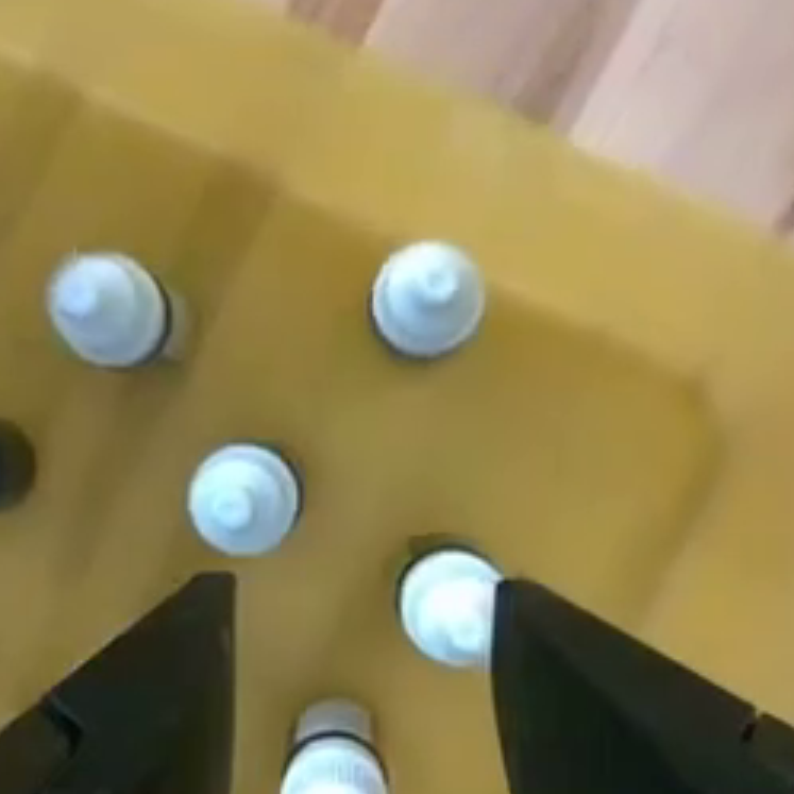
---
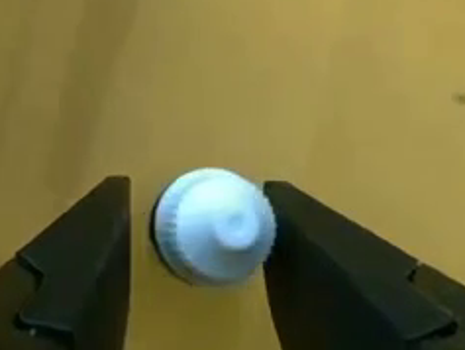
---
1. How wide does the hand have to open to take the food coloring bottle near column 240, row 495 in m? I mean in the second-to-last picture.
Roughly 0.019 m.
